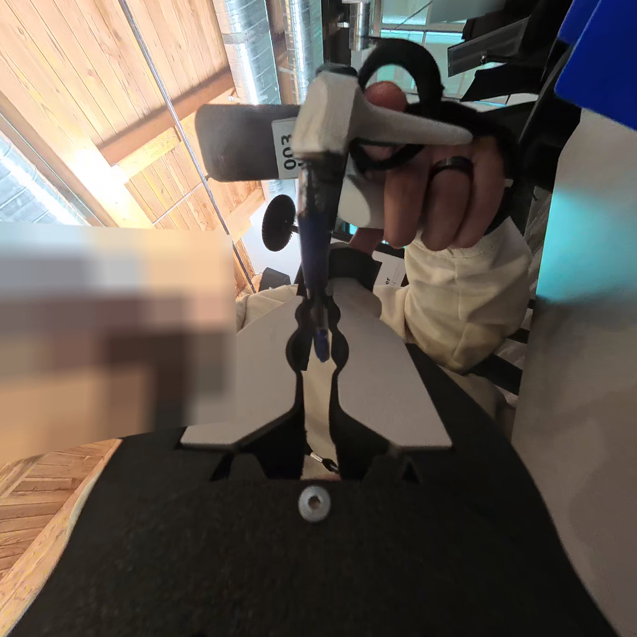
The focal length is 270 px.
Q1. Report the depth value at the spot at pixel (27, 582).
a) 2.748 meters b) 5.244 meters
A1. a

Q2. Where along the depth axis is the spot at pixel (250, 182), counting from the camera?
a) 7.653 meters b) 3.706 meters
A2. b

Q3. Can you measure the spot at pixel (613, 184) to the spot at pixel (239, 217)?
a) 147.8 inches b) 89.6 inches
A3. a

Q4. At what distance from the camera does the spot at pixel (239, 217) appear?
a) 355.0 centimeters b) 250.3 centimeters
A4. a

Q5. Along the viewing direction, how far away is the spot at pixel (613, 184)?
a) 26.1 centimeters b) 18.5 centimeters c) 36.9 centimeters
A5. a

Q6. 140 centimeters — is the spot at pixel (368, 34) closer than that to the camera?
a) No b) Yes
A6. a

